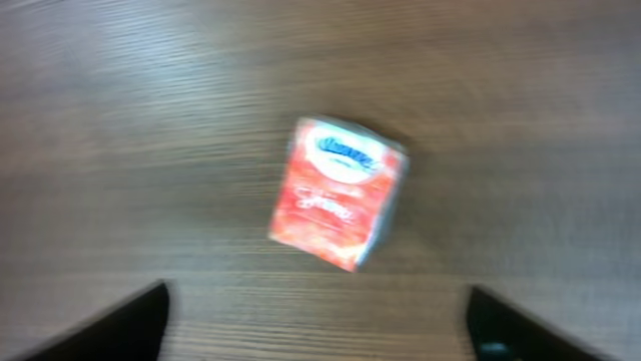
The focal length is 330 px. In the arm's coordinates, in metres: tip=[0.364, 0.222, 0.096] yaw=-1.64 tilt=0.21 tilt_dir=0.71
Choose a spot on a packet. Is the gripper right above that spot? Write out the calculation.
Packet: at (346, 169)
Spot straight below the gripper: (341, 202)
Error right in the image ≈ 0.002 m
Error up in the image ≈ 0.017 m
Image right, in the arm's axes = (cos(yaw), sin(yaw)) = (cos(-1.64), sin(-1.64)) = (-0.069, -0.998)
Image up, in the arm's axes = (-sin(yaw), cos(yaw)) = (0.998, -0.069)
Move = error right × image right + error up × image up = 0.002 × (-0.069, -0.998) + 0.017 × (0.998, -0.069) = (0.017, -0.003) m
New position = tip + move = (0.364, 0.222) + (0.017, -0.003) = (0.381, 0.219) m
Distance to move = √(0.017² + (-0.003)²) = 0.017 m
Lined up (within 0.02 m)? 0.017 < 0.02, so yes
